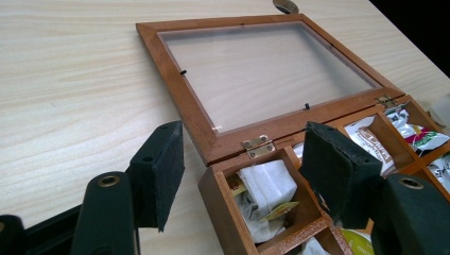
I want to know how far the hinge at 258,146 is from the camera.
7.0 inches
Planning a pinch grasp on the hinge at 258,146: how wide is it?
0.6 inches
